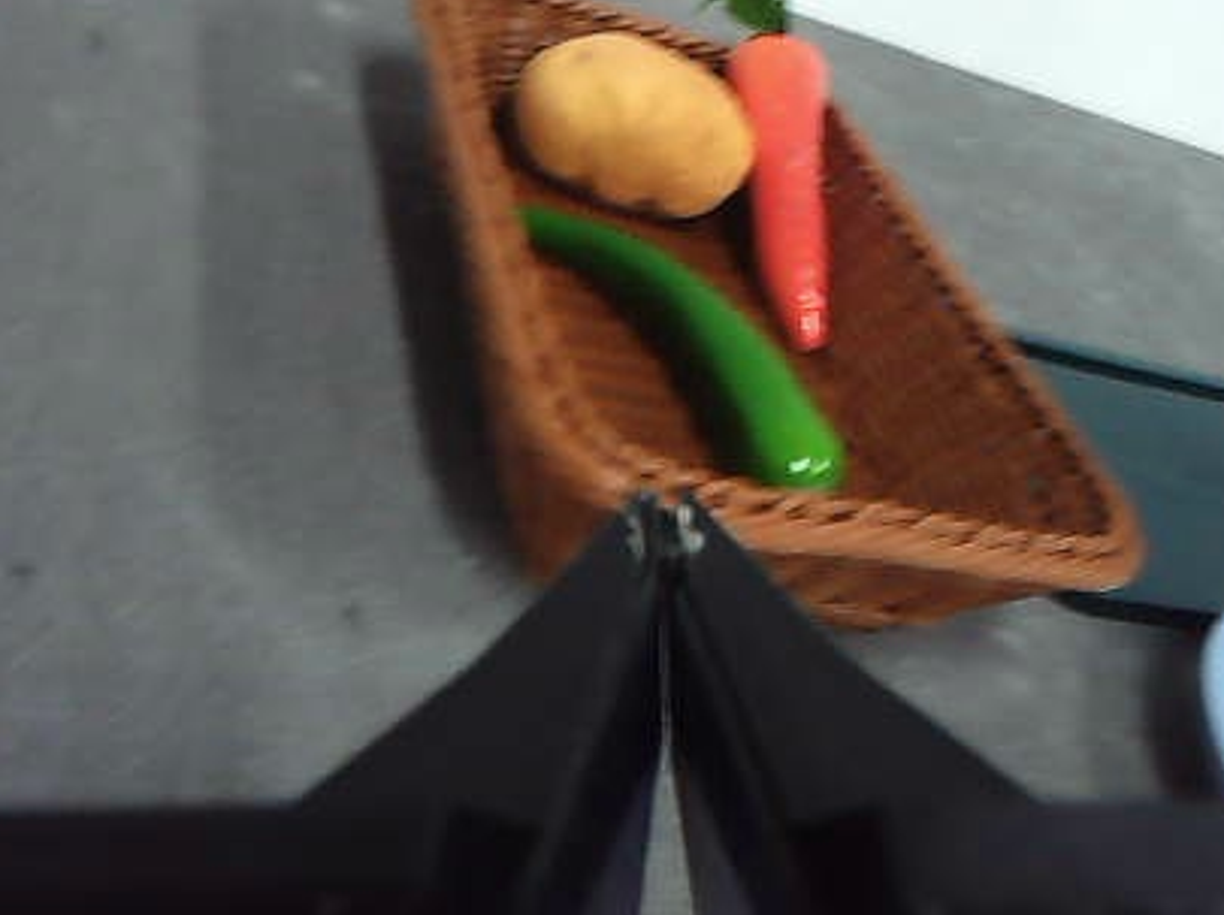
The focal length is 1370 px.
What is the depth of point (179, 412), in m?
0.353
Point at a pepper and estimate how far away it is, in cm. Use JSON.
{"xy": [772, 436], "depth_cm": 39.4}
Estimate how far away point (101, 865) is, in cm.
5.4
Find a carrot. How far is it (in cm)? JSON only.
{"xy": [778, 73], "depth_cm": 54.1}
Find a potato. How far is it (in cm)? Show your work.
Pixel: (624, 119)
Endpoints: (525, 74), (746, 172)
Size in pixels = sqrt((746 - 525)^2 + (172 - 74)^2) = 242 px
Real size: about 9.0 cm
Distance = focal length * real size / size in pixels = 1370 * 9.0 / 242 = 51.0 cm
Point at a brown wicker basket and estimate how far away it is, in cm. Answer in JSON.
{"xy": [974, 532], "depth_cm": 35.3}
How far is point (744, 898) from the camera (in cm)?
8.6
